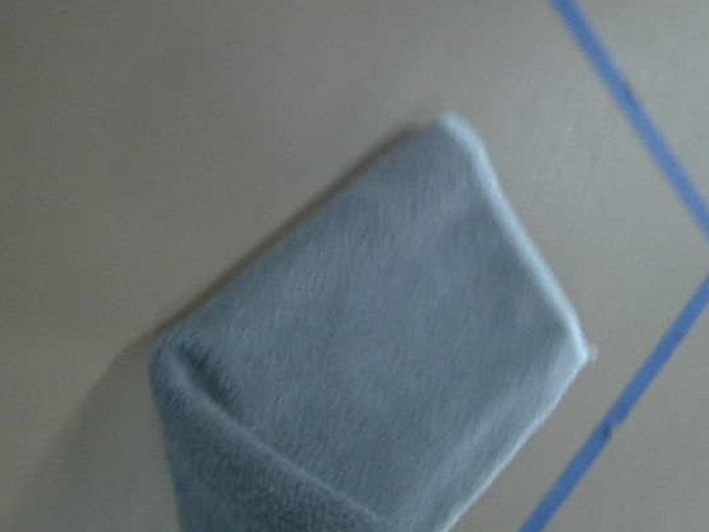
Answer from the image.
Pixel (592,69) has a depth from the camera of 10 in.
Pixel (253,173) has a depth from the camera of 8 in.
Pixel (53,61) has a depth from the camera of 8 in.
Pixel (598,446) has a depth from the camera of 10 in.
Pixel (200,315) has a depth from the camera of 8 in.
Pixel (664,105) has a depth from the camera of 11 in.
